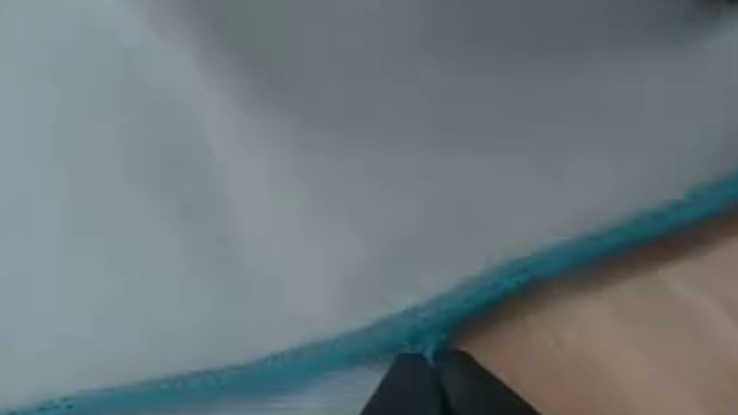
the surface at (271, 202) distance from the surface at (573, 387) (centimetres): 6
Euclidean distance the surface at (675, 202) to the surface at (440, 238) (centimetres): 3
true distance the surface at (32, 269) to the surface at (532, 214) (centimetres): 9
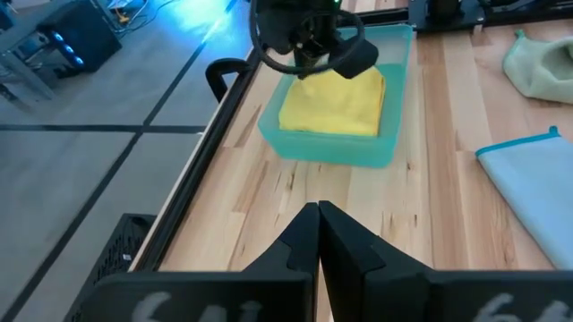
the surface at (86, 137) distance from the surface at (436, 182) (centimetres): 244
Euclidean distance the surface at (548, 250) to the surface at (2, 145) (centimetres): 333
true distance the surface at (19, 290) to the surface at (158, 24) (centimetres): 283
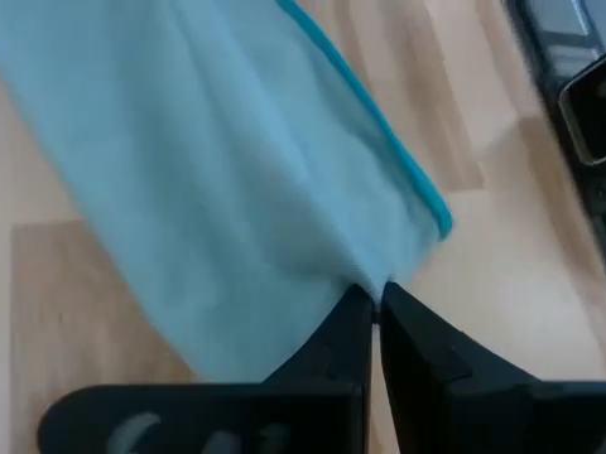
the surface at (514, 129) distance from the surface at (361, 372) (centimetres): 18
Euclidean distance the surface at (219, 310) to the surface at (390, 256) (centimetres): 7
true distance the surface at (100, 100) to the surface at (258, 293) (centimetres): 8
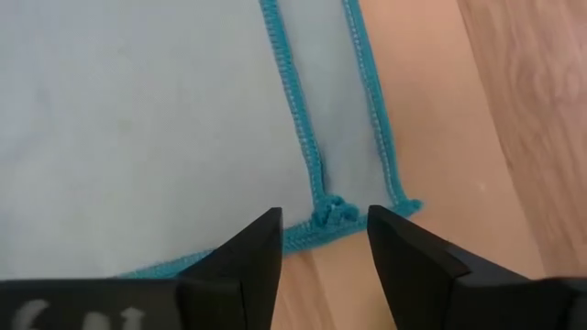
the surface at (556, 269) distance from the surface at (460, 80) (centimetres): 9
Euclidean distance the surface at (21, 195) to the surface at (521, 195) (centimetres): 21
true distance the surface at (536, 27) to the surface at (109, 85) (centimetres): 18
